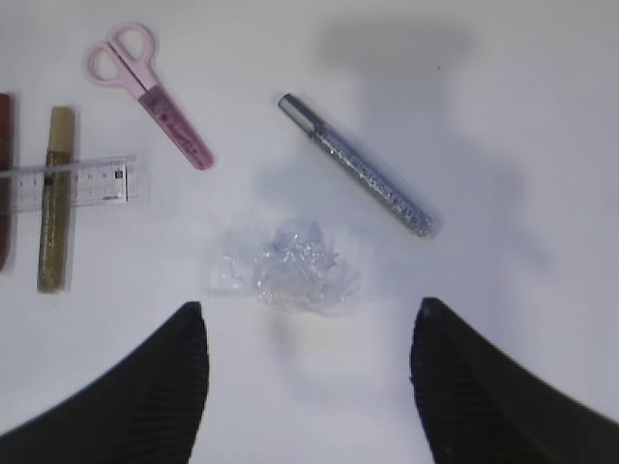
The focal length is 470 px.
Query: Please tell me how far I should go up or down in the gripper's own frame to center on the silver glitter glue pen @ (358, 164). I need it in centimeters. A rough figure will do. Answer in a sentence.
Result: The up/down offset of the silver glitter glue pen @ (358, 164) from the tool axis, in the end effector's frame, is 2 cm down.
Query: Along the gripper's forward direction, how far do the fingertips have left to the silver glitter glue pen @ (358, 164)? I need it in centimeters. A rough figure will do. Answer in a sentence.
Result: Along the tool axis, the silver glitter glue pen @ (358, 164) sits beyond the tool tip by 18 cm.
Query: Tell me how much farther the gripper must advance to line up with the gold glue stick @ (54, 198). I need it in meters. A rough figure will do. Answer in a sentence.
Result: For the fingertips to be even with the gold glue stick @ (54, 198), the arm must advance 0.20 m.
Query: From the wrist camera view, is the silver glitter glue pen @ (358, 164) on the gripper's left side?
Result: Nope.
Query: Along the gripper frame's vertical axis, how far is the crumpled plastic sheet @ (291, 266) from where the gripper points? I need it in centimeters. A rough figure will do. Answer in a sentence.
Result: The gripper's vertical error to the crumpled plastic sheet @ (291, 266), expressed in its own frame, is 9 cm down.
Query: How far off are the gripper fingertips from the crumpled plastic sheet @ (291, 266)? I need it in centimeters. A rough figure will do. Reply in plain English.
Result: Straight-line range from the fingertips to the crumpled plastic sheet @ (291, 266): 19 cm.
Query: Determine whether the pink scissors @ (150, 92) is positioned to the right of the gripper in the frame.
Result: Nope.
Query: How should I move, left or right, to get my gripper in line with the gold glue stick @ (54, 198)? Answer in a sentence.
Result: In this image, the gold glue stick @ (54, 198) sits on the gripper's left.
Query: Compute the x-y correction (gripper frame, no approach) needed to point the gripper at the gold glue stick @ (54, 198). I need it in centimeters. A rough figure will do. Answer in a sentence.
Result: To line the gripper up with the gold glue stick @ (54, 198) in its own frame, it should move 17 cm left and 5 cm down.
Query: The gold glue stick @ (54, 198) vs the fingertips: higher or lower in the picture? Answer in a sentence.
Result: The gold glue stick @ (54, 198) is higher in the picture.
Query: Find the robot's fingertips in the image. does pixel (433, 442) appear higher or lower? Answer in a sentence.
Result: Pixel (433, 442) is lower in the image.
